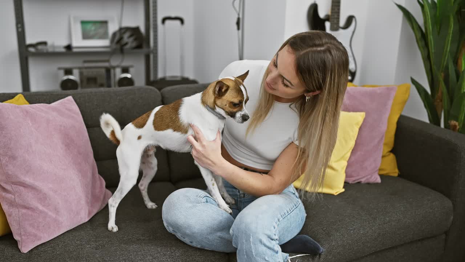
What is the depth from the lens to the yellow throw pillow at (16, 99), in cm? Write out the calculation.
Opposite edges: (3, 102), (28, 102)
Physical size across the view ≈ 10.5 cm
Size in the image = 28 − 3 = 25 px
Focal length ≈ 410 px
Distance from the camera = focal length × physical size / size in the image = 410 × 10.5 / 25 = 172.2 cm
